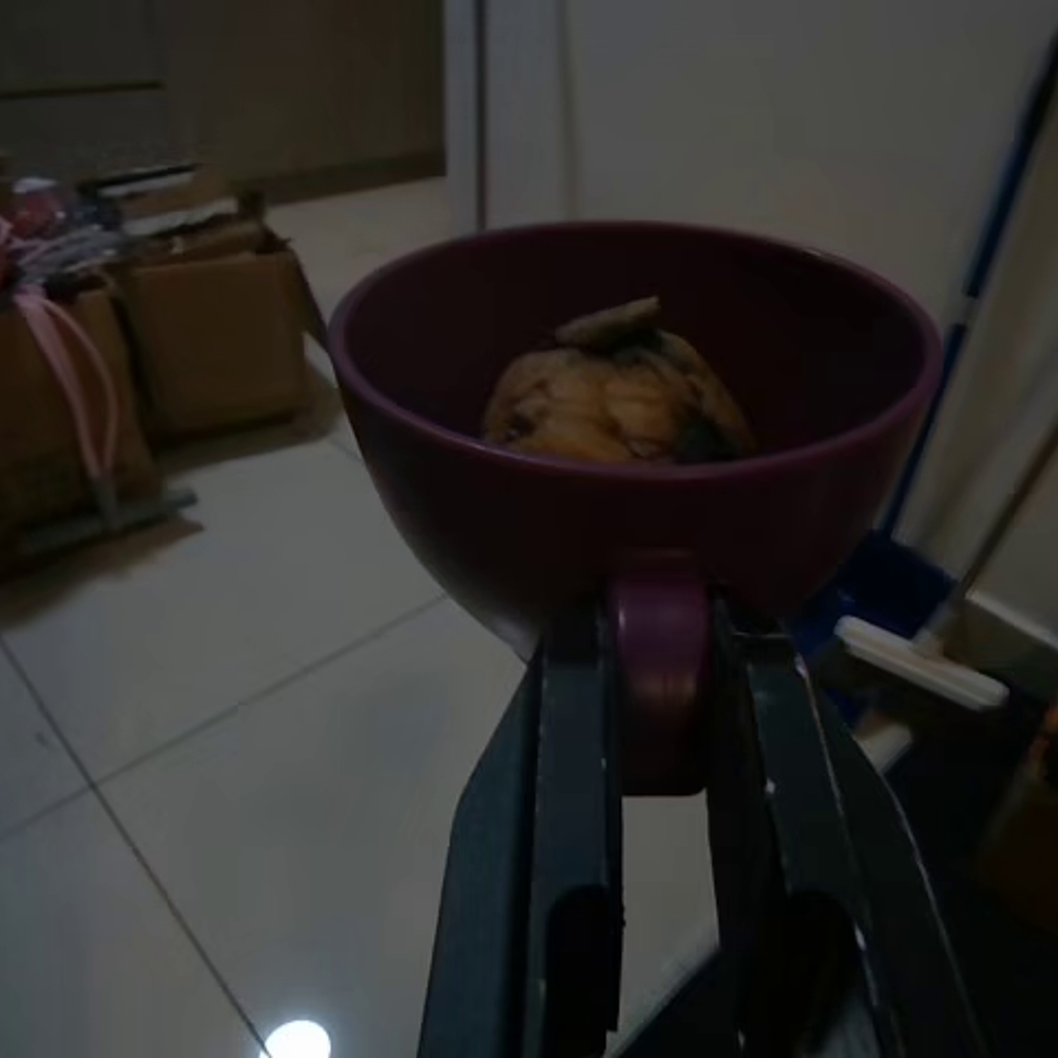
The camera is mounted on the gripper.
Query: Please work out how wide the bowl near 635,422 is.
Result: about 0.083 metres
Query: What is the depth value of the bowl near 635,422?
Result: about 0.137 metres
